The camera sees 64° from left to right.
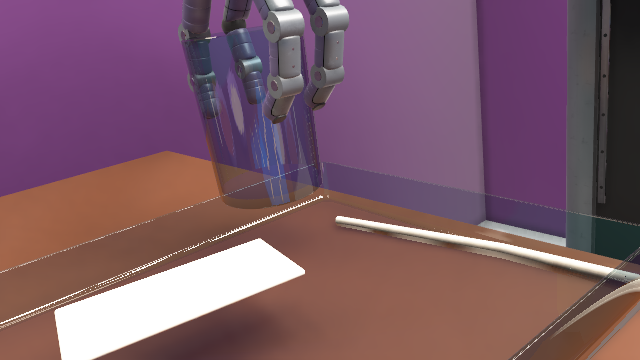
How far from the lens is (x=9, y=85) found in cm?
102.6

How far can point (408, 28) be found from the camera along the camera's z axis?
1.752 meters

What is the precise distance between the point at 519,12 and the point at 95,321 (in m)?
1.915

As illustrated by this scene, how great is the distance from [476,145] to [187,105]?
1.296m

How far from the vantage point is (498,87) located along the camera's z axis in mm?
2010

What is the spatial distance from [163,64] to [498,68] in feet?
4.355

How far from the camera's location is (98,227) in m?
0.598

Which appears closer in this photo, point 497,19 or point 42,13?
point 42,13

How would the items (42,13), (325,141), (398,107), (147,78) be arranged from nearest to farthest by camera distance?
1. (42,13)
2. (147,78)
3. (325,141)
4. (398,107)

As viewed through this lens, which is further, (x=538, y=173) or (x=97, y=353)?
(x=538, y=173)

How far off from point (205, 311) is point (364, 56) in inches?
56.97

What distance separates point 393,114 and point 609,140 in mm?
1002

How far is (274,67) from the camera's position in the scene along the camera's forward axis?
0.356m

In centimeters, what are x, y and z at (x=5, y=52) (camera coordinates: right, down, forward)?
(-62.7, -25.4, 101.3)

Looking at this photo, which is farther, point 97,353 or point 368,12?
point 368,12

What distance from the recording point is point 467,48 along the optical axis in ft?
6.503

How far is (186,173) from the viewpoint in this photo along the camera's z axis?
30.81 inches

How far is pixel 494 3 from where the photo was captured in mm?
1919

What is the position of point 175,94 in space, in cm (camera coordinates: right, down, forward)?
(-35.6, -21.1, 125.1)

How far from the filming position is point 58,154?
1.102 metres

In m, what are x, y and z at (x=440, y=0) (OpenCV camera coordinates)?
(0.436, -0.650, 1.838)

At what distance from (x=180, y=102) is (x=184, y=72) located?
0.245 ft

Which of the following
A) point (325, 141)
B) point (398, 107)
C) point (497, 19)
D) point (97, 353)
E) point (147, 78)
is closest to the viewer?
point (97, 353)
